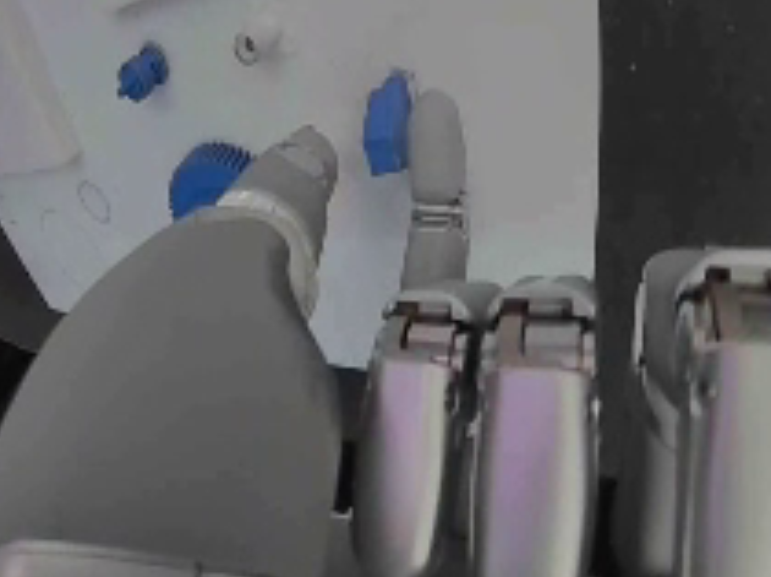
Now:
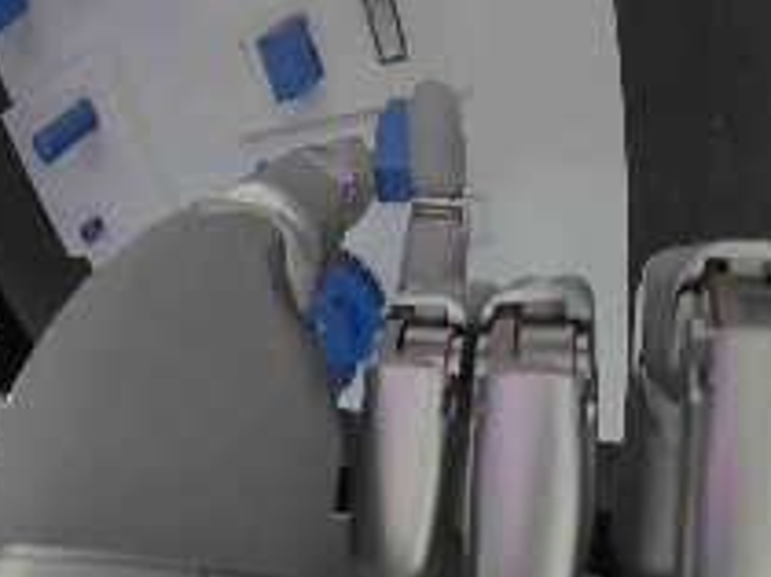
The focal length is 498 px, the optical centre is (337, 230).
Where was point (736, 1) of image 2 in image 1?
out of view
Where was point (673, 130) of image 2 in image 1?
out of view
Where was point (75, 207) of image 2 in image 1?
out of view
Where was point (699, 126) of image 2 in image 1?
out of view
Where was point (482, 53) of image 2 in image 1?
out of view
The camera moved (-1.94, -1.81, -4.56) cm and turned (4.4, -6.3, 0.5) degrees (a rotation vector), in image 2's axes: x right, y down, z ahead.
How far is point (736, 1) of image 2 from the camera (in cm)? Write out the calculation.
Match in image 1: out of view, so can't triangulate
Estimated depth ≈ 12.5 cm
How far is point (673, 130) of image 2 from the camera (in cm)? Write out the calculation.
Match in image 1: out of view, so can't triangulate
Estimated depth ≈ 15.3 cm
